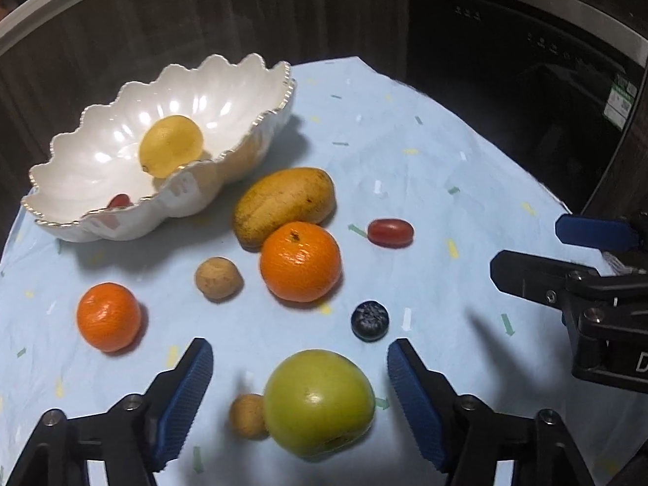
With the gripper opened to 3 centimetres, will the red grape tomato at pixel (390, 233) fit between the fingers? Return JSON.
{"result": true}
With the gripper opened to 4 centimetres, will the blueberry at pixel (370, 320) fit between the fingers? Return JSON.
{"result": true}
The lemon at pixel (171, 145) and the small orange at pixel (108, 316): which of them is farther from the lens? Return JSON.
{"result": "lemon"}
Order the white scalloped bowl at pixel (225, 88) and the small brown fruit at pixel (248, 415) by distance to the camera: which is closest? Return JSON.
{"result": "small brown fruit"}
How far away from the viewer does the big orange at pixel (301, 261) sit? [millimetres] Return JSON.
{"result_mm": 157}
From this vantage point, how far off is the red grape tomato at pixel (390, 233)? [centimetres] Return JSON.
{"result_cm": 18.8}
